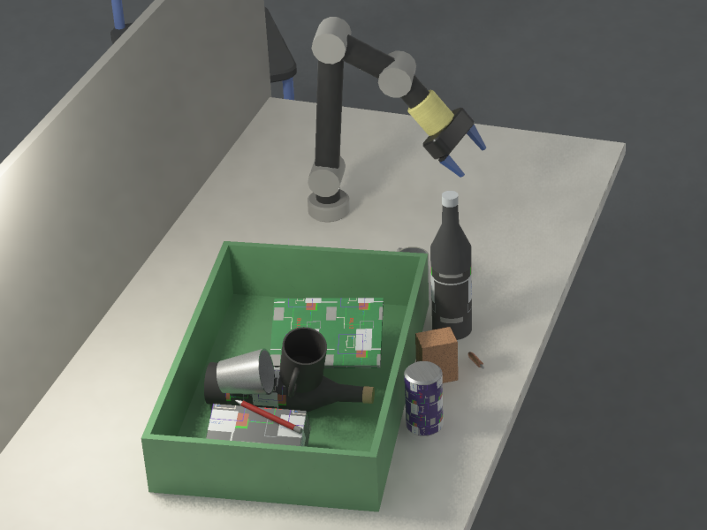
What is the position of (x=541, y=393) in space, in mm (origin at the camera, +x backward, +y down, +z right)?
(-4279, 304, 444)

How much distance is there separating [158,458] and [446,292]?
0.65 meters

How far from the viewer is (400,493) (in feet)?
10.07

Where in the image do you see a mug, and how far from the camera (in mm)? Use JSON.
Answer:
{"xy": [302, 359], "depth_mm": 3233}

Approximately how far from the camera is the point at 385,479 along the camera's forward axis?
10.128ft

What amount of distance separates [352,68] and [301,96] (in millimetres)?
229

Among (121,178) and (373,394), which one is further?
(121,178)

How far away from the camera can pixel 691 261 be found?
4.71m

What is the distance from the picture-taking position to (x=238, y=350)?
134.57 inches

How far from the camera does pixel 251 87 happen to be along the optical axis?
411.0 cm

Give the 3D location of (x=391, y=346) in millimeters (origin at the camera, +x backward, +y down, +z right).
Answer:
(-3406, 154, 71)

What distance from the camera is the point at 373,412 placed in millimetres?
3248

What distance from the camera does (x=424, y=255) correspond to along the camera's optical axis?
11.301 feet

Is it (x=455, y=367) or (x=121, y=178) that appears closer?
(x=455, y=367)

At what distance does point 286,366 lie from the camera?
10.331 feet

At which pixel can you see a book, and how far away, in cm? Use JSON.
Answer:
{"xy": [338, 326], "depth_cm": 329.2}

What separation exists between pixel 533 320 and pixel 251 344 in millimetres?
540

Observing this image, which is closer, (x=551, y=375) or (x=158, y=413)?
(x=158, y=413)

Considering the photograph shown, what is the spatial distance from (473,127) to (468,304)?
0.46 meters
